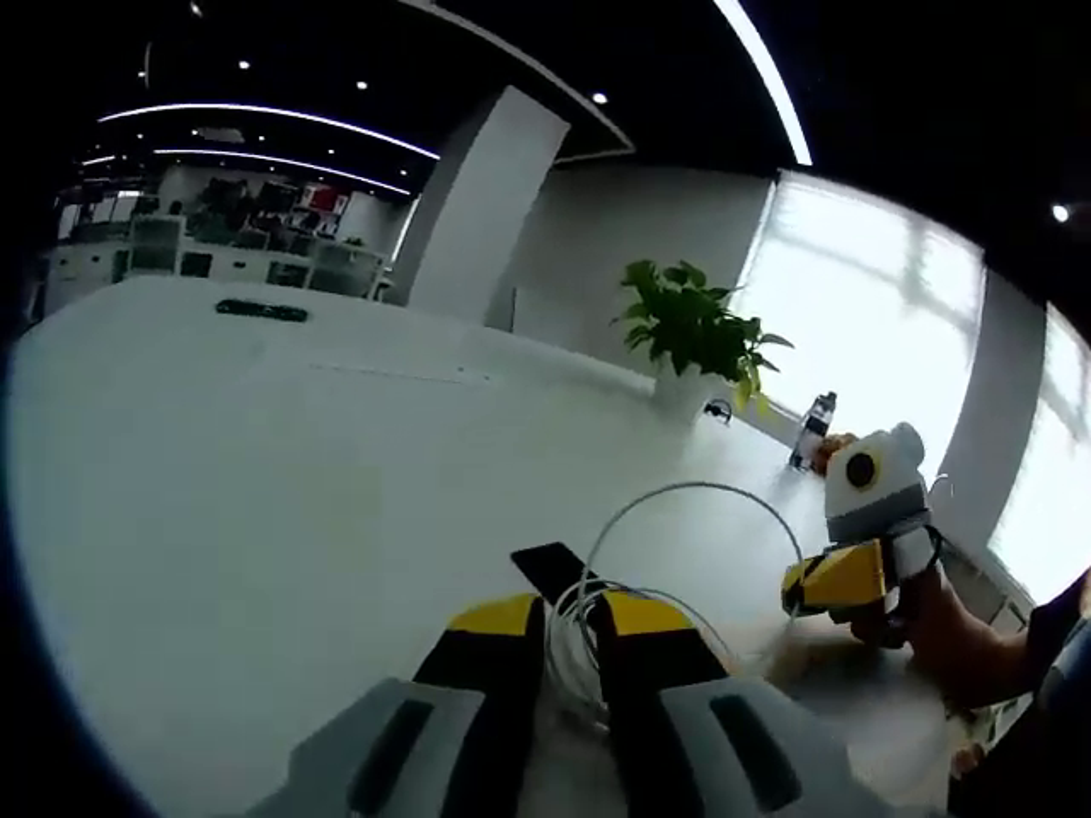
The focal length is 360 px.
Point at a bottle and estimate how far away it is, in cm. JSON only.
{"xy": [820, 416], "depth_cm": 82.9}
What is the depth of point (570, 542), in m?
0.192
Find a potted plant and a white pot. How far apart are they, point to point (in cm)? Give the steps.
Potted plant: pixel (694, 336), depth ≈ 73.1 cm
White pot: pixel (679, 399), depth ≈ 79.2 cm
Gap across the image ≈ 13.6 cm
Depth gap = 79.2 - 73.1 = 6.1 cm
Distance = √(gap across the image² + depth gap²) = √(13.6² + 6.1²) = 14.9 cm
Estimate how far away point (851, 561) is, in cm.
9.8
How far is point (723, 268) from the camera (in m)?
2.172
